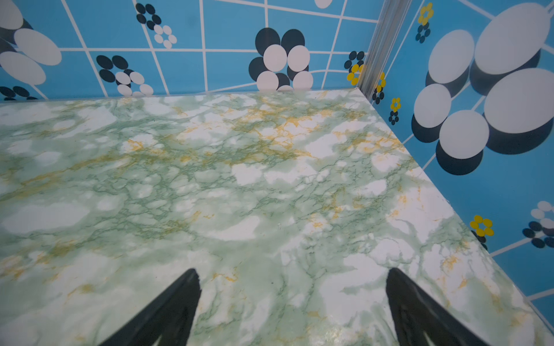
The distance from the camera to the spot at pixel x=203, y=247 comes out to 0.23 m.
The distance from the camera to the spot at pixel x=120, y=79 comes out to 0.40 m.
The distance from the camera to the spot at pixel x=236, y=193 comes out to 0.28 m.
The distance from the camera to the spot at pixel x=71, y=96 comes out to 0.40 m.
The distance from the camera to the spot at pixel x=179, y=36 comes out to 0.38 m.
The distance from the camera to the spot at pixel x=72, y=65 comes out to 0.37 m.
